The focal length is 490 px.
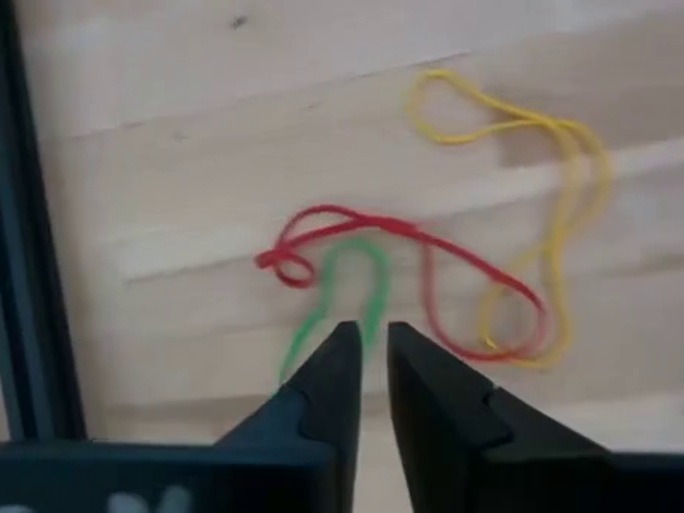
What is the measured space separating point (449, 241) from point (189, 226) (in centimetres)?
10.5

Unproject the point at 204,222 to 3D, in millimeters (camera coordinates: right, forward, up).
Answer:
(-57, 196, 14)

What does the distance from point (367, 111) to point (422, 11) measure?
0.04 metres

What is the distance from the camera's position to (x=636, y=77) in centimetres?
18.6

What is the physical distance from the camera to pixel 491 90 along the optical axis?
7.44 inches

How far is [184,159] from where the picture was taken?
196mm

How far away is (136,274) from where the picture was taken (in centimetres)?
19.8

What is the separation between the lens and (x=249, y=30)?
0.19 metres

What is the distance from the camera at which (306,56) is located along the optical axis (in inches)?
7.57

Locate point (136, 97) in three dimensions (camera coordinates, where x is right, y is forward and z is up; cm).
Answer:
(-8.5, 19.6, 6.6)

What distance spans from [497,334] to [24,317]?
0.19 metres

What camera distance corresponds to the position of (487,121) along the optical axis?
0.19m

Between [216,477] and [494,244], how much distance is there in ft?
0.56

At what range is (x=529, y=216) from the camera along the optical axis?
0.19 m

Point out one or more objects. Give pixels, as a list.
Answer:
- yellow band [554, 243]
- red band [403, 228]
- green band [339, 290]
